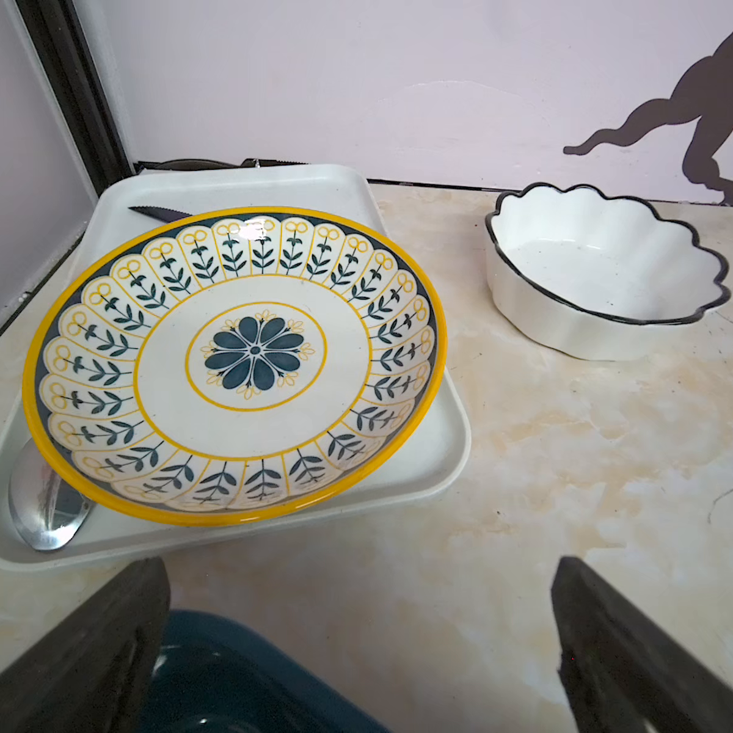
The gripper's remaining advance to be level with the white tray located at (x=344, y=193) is 0.33 metres.
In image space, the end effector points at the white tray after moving up.
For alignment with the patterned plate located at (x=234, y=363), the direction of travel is left.
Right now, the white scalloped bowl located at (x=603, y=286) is 0.28 metres from the gripper tips.
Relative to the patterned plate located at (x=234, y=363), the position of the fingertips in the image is lower.
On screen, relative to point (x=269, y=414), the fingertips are lower.
